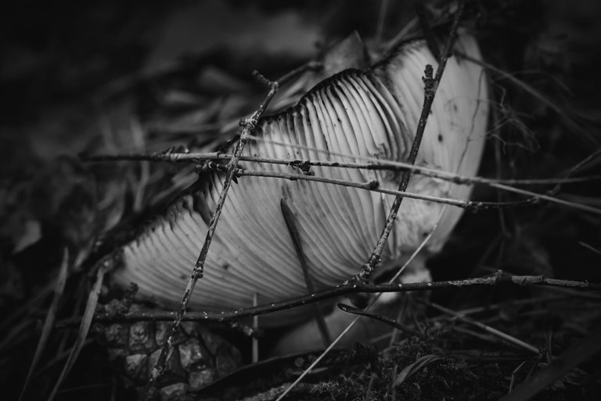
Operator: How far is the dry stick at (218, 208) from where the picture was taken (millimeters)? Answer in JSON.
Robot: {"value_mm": 122}
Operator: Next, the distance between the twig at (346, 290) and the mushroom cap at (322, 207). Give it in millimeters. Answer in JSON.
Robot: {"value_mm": 19}
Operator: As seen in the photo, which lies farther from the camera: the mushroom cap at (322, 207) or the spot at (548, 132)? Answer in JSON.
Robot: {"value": "spot at (548, 132)"}
